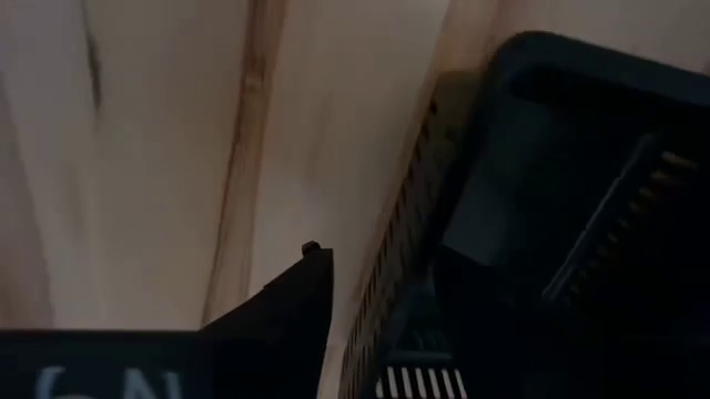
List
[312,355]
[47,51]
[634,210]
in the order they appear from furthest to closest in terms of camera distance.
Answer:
[634,210] → [47,51] → [312,355]

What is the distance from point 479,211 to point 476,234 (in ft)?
0.035

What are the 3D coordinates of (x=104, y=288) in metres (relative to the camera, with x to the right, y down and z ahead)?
(-0.095, 0.033, 0.134)

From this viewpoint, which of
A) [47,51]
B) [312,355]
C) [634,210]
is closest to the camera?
[312,355]

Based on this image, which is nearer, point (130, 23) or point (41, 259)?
point (130, 23)

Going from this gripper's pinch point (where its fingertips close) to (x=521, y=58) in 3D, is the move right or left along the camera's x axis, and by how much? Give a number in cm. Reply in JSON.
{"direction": "right", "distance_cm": 2.0}

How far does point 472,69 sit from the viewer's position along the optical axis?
11.9 centimetres

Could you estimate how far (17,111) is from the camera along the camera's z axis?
0.105 metres

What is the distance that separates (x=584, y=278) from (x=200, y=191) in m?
0.149

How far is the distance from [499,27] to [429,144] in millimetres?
49

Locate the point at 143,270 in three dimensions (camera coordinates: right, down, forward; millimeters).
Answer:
(-80, 26, 133)

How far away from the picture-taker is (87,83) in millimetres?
104

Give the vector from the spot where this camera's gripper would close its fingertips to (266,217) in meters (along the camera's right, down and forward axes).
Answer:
(-0.043, -0.014, 0.020)

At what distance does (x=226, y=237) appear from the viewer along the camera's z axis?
132 millimetres

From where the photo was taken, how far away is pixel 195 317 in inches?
5.74

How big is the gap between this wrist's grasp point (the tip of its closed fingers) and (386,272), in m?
0.008

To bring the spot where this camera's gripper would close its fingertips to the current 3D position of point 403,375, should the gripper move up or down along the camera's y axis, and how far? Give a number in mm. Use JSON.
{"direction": "down", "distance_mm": 63}

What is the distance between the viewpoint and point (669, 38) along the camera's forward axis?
0.411 ft

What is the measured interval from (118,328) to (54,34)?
0.107 metres

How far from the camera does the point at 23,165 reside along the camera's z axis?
111mm

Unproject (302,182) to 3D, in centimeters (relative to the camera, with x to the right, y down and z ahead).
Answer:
(-1.9, -0.7, 12.4)

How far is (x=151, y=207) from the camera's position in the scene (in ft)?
0.405

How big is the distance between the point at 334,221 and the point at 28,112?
9.9cm

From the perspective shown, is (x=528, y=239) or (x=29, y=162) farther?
(x=528, y=239)

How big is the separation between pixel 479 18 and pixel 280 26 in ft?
0.204

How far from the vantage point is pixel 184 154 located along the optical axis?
0.117 metres

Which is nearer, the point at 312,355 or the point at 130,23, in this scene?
the point at 312,355
